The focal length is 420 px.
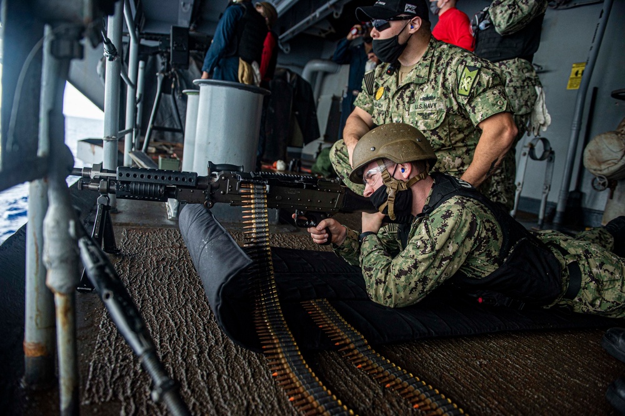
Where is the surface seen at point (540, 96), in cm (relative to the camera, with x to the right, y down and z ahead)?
(210, -102, 387)

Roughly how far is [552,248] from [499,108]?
0.96 meters

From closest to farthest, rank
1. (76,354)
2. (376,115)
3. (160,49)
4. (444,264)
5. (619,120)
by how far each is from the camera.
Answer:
(76,354), (444,264), (376,115), (619,120), (160,49)

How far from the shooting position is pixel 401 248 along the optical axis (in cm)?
233

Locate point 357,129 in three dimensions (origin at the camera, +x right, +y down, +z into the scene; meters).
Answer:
(0.36, -0.63, 3.39)

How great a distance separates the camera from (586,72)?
5102mm

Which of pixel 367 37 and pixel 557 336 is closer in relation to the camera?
pixel 557 336

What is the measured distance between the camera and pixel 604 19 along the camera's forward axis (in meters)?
4.86

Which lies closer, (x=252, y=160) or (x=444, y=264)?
(x=444, y=264)

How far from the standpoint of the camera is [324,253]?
279 centimetres

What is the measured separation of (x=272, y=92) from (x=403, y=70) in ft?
20.3

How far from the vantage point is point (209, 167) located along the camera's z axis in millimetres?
2182

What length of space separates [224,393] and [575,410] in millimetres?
1237

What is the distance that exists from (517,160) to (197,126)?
470 centimetres

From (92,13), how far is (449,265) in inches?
60.6

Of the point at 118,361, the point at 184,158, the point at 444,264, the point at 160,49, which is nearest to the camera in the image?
the point at 118,361

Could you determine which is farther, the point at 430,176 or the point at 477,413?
the point at 430,176

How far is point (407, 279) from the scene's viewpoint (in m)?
1.83

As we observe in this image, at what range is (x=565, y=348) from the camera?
1991mm

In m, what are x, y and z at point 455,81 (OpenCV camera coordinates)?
(0.95, -0.84, 2.80)

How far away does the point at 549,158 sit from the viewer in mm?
4770

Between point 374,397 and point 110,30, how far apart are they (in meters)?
3.01

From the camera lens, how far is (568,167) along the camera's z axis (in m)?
5.36
